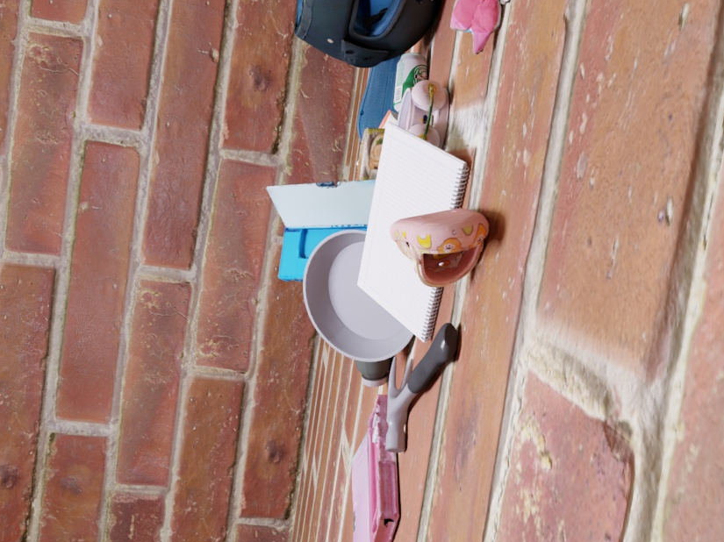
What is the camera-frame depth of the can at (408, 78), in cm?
137.7
